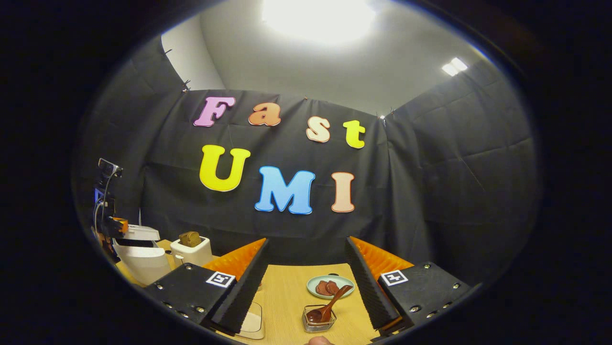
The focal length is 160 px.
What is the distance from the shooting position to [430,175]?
0.739m

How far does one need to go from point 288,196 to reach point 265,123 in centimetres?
59.0

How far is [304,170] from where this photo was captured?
99.4 centimetres

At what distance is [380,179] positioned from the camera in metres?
1.062

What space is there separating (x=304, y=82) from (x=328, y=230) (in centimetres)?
258.9

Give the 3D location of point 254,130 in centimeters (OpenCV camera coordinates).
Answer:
(-35.6, -34.3, 97.3)

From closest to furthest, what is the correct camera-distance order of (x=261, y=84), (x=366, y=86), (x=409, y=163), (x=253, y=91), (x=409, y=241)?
(x=409, y=241) → (x=409, y=163) → (x=253, y=91) → (x=366, y=86) → (x=261, y=84)

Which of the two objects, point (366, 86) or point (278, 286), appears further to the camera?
point (366, 86)

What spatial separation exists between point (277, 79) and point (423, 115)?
2413mm

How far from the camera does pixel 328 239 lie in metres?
0.882

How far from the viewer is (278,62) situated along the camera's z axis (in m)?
1.781

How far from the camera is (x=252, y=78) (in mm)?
2165

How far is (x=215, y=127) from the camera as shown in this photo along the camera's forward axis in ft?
2.906

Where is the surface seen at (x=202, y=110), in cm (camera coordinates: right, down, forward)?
(-79.3, -55.6, 87.1)

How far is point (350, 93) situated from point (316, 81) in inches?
25.28

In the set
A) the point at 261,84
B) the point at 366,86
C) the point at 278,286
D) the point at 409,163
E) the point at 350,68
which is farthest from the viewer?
the point at 261,84

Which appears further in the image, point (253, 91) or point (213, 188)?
point (253, 91)

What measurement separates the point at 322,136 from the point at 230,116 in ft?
2.308

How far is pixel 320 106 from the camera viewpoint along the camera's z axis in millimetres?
1225

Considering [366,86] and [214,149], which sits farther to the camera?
[366,86]

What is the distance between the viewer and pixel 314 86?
2.298m

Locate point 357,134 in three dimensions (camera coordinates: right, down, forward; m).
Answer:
(0.428, -0.385, 1.206)

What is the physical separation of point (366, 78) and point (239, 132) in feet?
7.261
